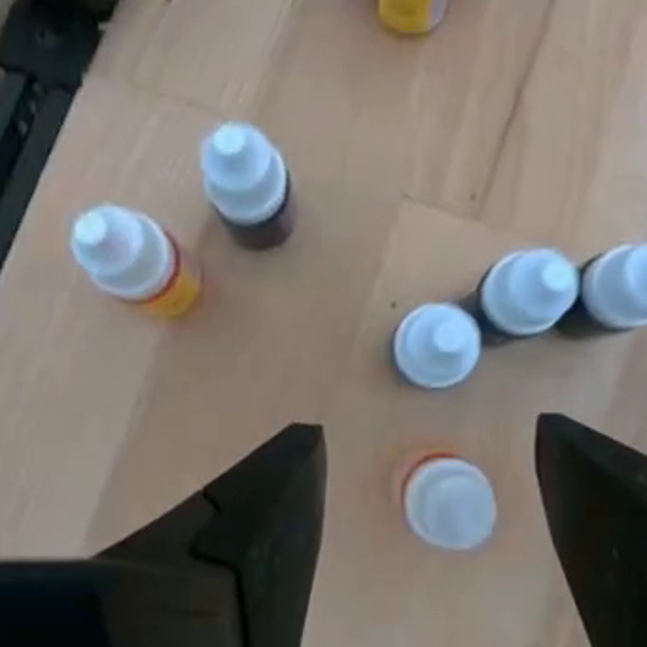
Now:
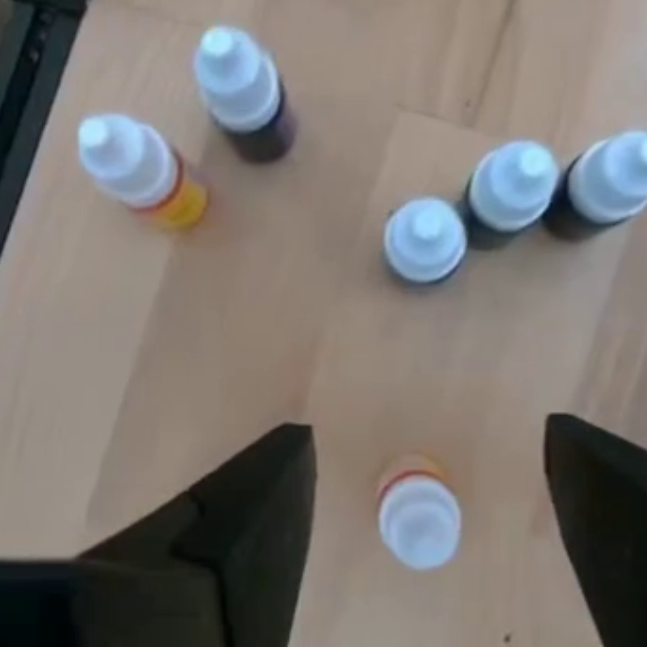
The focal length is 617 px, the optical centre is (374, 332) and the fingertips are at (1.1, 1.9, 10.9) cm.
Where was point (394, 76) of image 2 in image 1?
[399, 165]
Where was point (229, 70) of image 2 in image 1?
[239, 168]
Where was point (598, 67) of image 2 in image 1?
[603, 164]
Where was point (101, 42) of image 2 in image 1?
[96, 119]
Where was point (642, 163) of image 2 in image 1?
out of view
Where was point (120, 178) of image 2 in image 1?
[114, 274]
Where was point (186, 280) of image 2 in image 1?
[177, 367]
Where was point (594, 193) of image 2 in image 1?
[612, 303]
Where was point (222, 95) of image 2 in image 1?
[227, 190]
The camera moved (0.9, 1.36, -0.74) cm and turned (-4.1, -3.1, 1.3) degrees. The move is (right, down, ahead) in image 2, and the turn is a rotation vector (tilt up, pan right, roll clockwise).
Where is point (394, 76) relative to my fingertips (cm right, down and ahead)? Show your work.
Same point in image 1: (399, 165)
Lens distortion: small
Corrected for the turn = (399, 165) rotated by (4.1, 3.1, -1.3) degrees = (429, 115)
Parallax in y = 115 - 76 = 39 px
Pixels from centre = 115 - 332 = -217 px
Depth = (focal length · move down - pixels from centre · move ahead) / parallax = (617 · 1.36 - (-217) · (-0.74)) / 39 = (839.12 - 160.58) / 39 = 678.54 / 39 = 17.4 cm
Right of the camera = (x - centre x) · depth / focal length = (394 - 374) · 17.4 / 617 = 0.6 cm
Down from the camera = (y - centre y) · depth / focal length = (76 - 332) · 17.4 / 617 = -7.2 cm
From the fingertips = (right, down, depth) - fingertips = (0.6, -7.2, 17.4) - (1.1, 1.9, 10.9) = (-0.5, -9.1, 6.5) cm
Between the fingers? no
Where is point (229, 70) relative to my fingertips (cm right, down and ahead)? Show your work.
Same point in image 1: (239, 168)
Lens distortion: small
Corrected for the turn = (239, 168) rotated by (4.1, 3.1, -1.3) degrees = (267, 125)
Parallax in y = 125 - 70 = 55 px
Pixels from centre = 125 - 332 = -207 px
Depth = (focal length · move down - pixels from centre · move ahead) / parallax = (617 · 1.36 - (-207) · (-0.74)) / 55 = (839.12 - 153.18) / 55 = 685.94 / 55 = 12.5 cm
Right of the camera = (x - centre x) · depth / focal length = (229 - 374) · 12.5 / 617 = -2.9 cm
Down from the camera = (y - centre y) · depth / focal length = (70 - 332) · 12.5 / 617 = -5.3 cm
From the fingertips = (right, down, depth) - fingertips = (-2.9, -5.3, 12.5) - (1.1, 1.9, 10.9) = (-4.0, -7.2, 1.6) cm
Between the fingers? no
